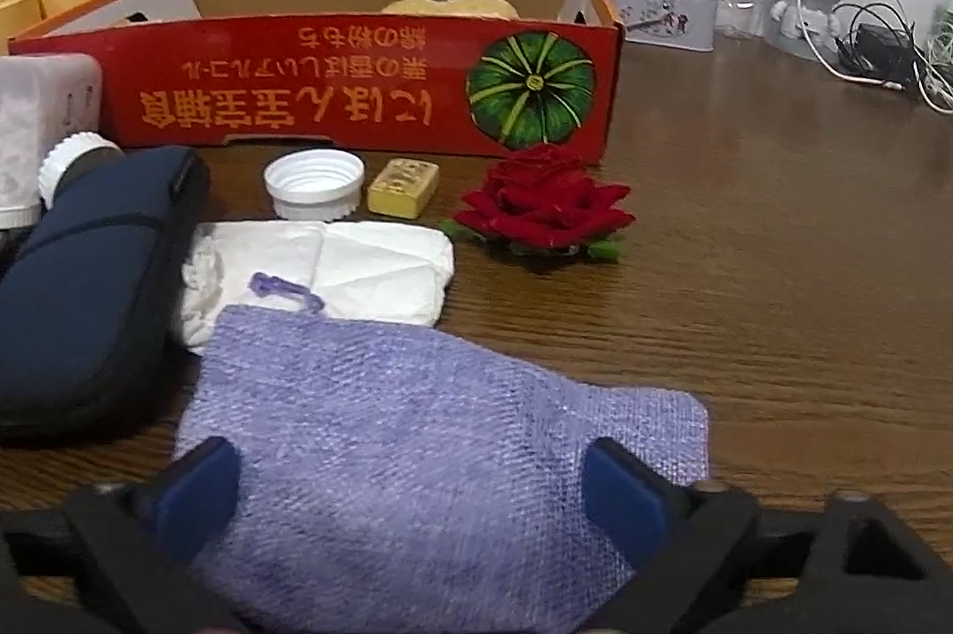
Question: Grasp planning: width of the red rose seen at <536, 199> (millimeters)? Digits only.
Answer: 50

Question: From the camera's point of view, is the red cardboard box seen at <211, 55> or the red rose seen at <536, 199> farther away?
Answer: red cardboard box

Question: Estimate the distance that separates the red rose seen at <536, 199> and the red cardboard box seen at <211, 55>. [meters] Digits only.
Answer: 0.178

